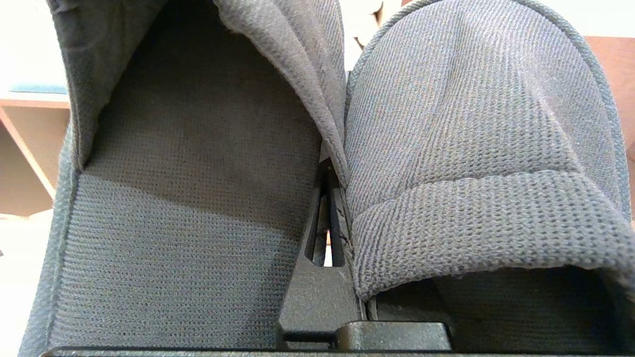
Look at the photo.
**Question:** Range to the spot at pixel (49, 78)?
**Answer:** Roughly 64.6 cm from the viewpoint.

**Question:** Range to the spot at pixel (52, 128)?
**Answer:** Roughly 77.2 cm from the viewpoint.

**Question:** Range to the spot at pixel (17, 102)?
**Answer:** Roughly 65.8 cm from the viewpoint.

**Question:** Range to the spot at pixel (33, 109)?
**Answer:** Roughly 70.8 cm from the viewpoint.

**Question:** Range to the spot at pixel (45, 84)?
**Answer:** Roughly 65.0 cm from the viewpoint.

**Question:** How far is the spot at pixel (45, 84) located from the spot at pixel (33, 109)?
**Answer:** ~10.5 cm

